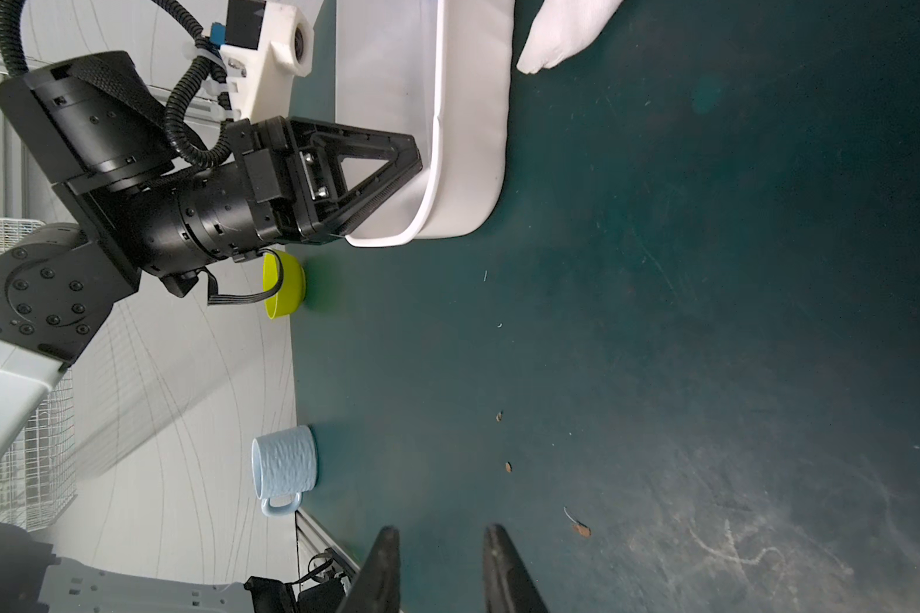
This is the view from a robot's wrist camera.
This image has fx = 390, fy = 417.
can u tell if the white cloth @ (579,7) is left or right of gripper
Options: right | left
right
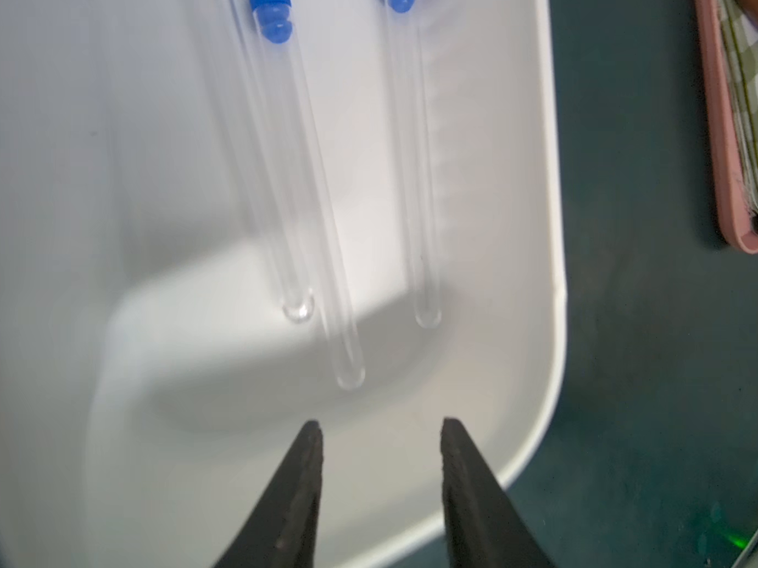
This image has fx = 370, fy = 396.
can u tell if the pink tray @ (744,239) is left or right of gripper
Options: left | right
right
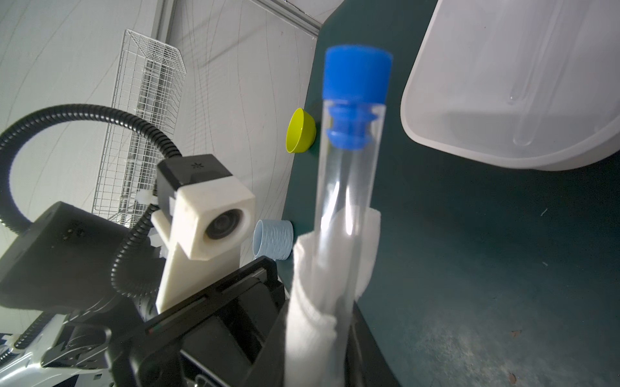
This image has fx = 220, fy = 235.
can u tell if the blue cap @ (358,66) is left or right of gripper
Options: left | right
right
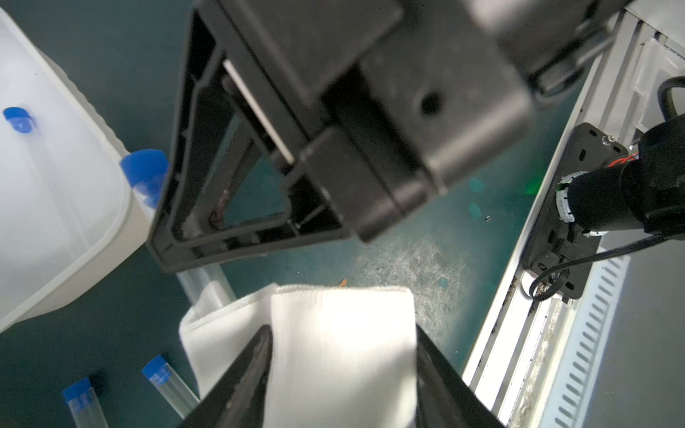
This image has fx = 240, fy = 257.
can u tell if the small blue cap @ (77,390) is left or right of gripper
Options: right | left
left
